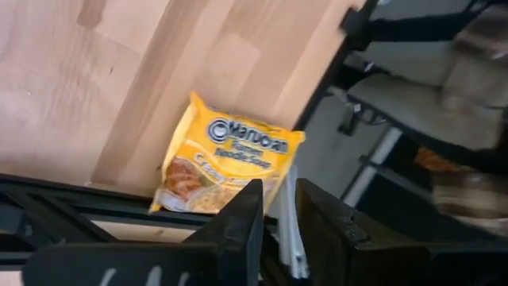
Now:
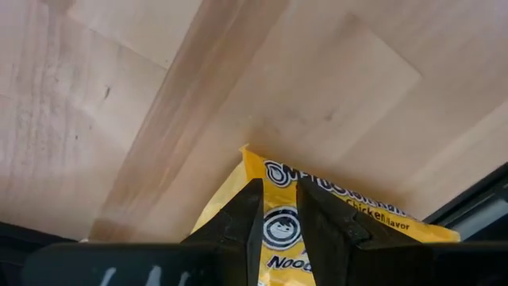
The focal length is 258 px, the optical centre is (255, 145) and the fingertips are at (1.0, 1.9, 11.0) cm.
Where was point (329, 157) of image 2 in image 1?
[230, 98]
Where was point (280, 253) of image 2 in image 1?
[220, 145]
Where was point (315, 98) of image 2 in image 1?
[216, 65]
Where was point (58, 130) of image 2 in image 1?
[79, 96]
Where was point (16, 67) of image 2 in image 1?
[61, 59]
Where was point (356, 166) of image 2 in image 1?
[245, 103]
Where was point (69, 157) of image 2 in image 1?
[84, 114]
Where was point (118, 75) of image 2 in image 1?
[117, 60]
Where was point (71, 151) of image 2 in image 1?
[85, 110]
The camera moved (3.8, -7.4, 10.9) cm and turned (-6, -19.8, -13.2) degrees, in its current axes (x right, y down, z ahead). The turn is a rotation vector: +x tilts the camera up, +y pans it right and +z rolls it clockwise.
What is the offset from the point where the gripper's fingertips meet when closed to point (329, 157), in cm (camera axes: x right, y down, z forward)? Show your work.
Same point in image 1: (230, 98)
Lens distortion: small
Corrected for the turn = (230, 98) rotated by (6, 19.8, 13.2) degrees = (336, 73)
Shift in y = 73 - 157 = -84 px
Pixels from centre = 73 - 145 = -72 px
Depth = (focal length * move down - pixels from centre * move ahead) / shift = (258 * (-7.4) - (-72) * 10.9) / (-84) = (-1909.2 - (-784.8)) / (-84) = -1124.4 / (-84) = 13.4 cm
Right of the camera = (x - centre x) * depth / focal length = (329 - 255) * 13.4 / 258 = 3.8 cm
Down from the camera = (y - centre y) * depth / focal length = (157 - 145) * 13.4 / 258 = 0.6 cm
From the fingertips = (right, down, depth) - fingertips = (3.8, 0.6, 13.4) - (1.0, 1.9, 11.0) = (2.8, -1.3, 2.4) cm
Is that point where the fingertips would close? no
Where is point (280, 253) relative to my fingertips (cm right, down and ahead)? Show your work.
Same point in image 1: (220, 145)
Lens distortion: small
Corrected for the turn = (220, 145) rotated by (6, 19.8, 13.2) degrees = (314, 120)
Shift in y = 120 - 253 = -133 px
Pixels from centre = 120 - 145 = -25 px
Depth = (focal length * move down - pixels from centre * move ahead) / shift = (258 * (-7.4) - (-25) * 10.9) / (-133) = (-1909.2 - (-272.5)) / (-133) = -1636.7 / (-133) = 12.3 cm
Right of the camera = (x - centre x) * depth / focal length = (280 - 255) * 12.3 / 258 = 1.2 cm
Down from the camera = (y - centre y) * depth / focal length = (253 - 145) * 12.3 / 258 = 5.1 cm
From the fingertips = (right, down, depth) - fingertips = (1.2, 5.1, 12.3) - (1.0, 1.9, 11.0) = (0.2, 3.2, 1.3) cm
Is that point where the fingertips would close? no
